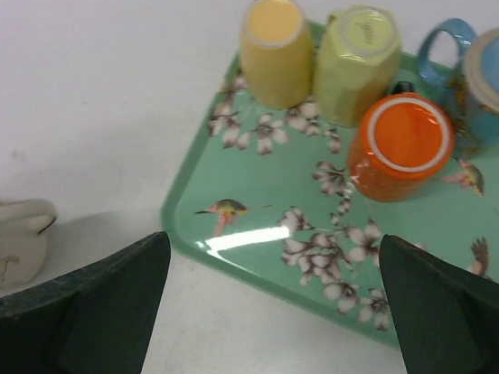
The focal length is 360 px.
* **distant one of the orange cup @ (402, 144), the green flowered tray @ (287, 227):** green flowered tray
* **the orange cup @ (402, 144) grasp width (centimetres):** 8
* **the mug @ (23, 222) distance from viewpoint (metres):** 0.34
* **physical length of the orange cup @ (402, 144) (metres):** 0.11
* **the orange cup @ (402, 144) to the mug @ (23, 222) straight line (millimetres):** 367
